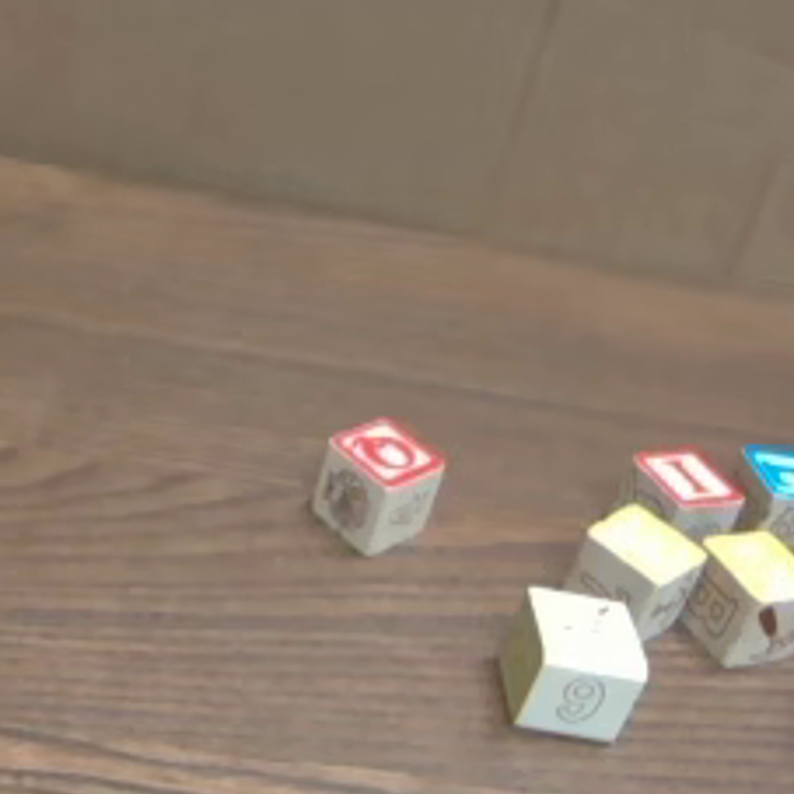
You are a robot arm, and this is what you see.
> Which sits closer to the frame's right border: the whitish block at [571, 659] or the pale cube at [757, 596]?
the pale cube
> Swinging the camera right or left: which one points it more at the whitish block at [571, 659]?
right
